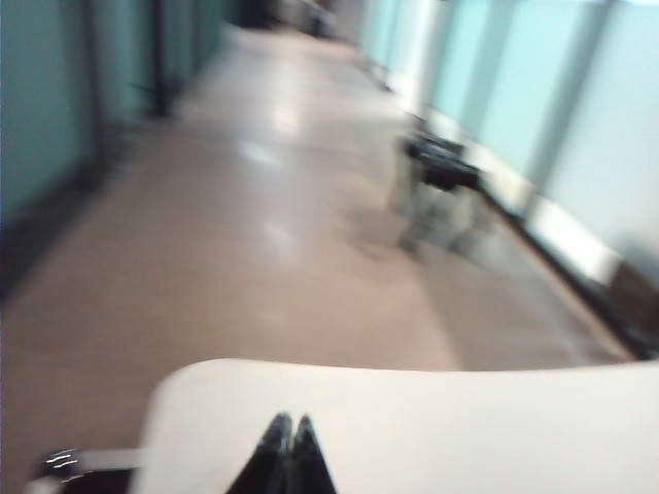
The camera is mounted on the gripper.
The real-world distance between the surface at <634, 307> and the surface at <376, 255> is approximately 1073 mm.
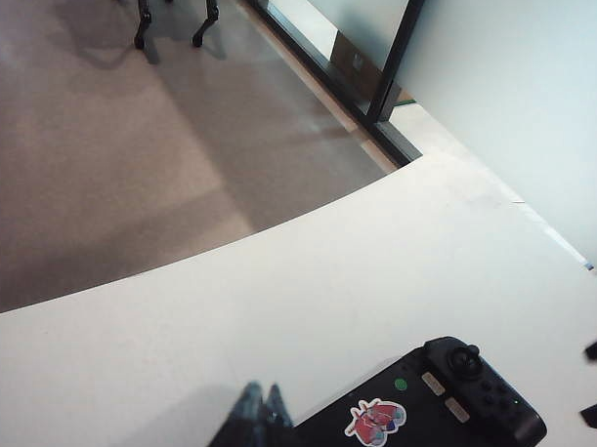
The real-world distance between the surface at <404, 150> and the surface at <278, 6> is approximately 1205 mm.
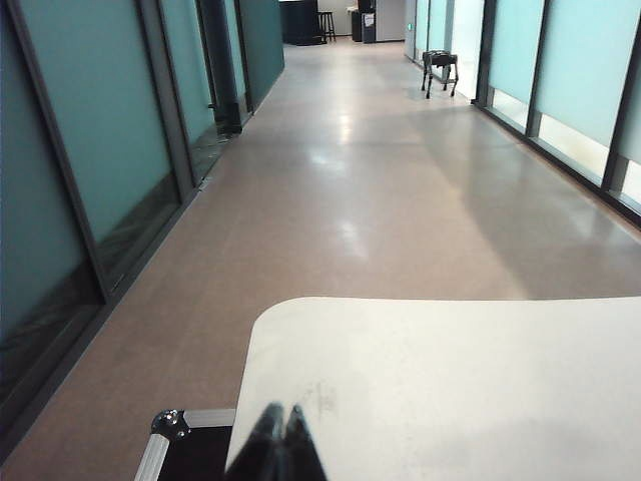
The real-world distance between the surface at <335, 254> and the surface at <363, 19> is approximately 6700 mm.
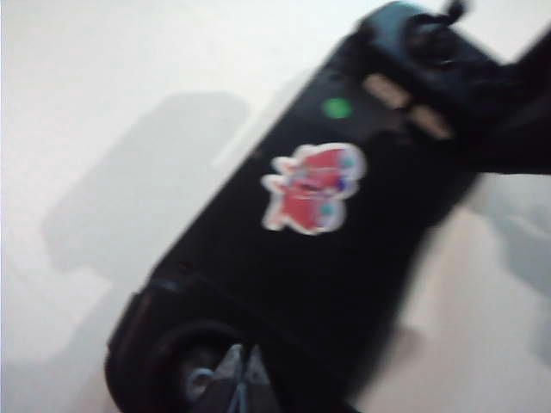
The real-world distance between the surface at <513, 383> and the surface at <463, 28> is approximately 211 mm.
